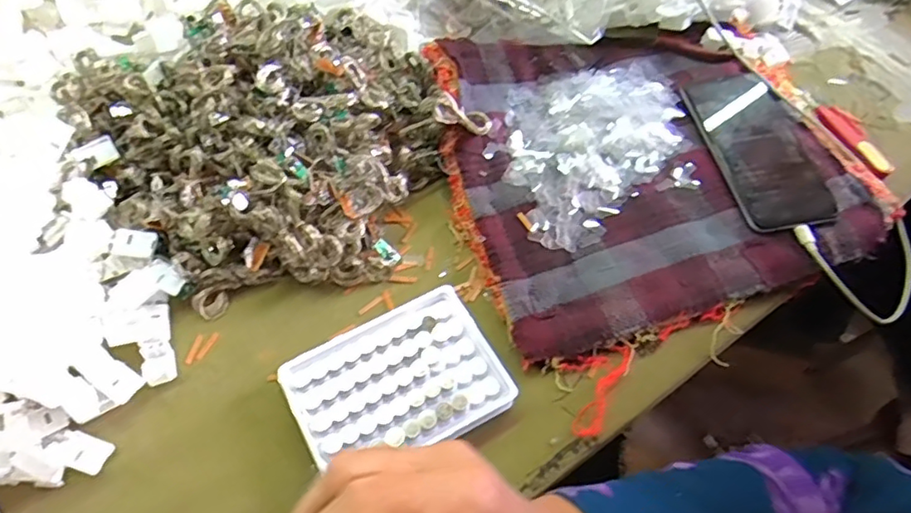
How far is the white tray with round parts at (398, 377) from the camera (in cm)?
39.2
